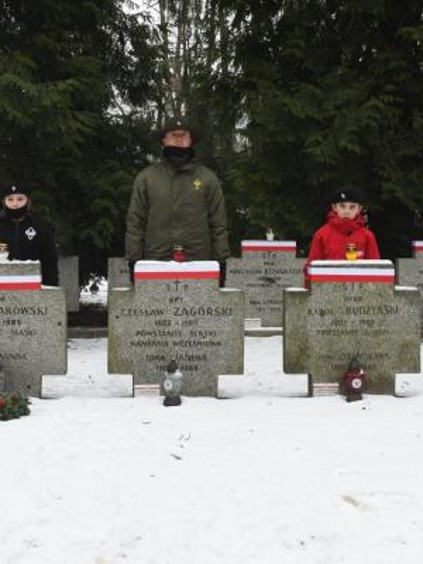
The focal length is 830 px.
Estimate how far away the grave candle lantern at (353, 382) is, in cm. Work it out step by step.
Opposite edges: (356, 357), (351, 402)
Actual size ≈ 37.1 cm
Size in pixels = sqrt((356 - 351)^2 + (402 - 357)^2) = 45 px
Distance = focal length * actual size / size in pixels = 830 * 37.1 / 45 = 684.3 cm
